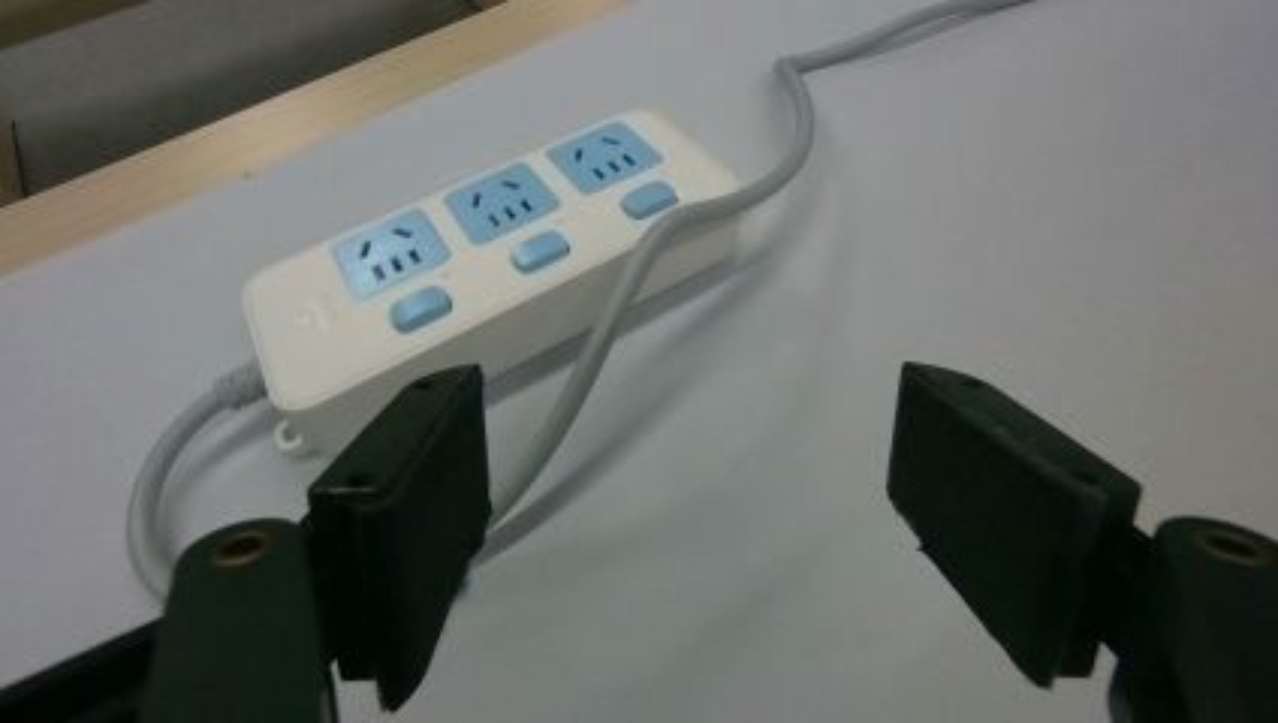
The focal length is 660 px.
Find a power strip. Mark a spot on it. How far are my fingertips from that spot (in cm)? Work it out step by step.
Where the fingertips would meet: at (694, 405), depth ≈ 11.4 cm
Power strip: at (471, 278), depth ≈ 20.8 cm
Ahead = object depth − fingertip depth = 20.8 − 11.4 = 9.4 cm
Right of the fingertips ≈ -6.3 cm
Down from the fingertips ≈ -3.4 cm
Distance = √(ahead² + right² + down²) = √(9.4² + (-6.3)² + (-3.4)²) = 11.8 cm
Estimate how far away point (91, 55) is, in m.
1.745
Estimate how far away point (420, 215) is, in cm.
23.0
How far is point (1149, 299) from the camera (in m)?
0.235
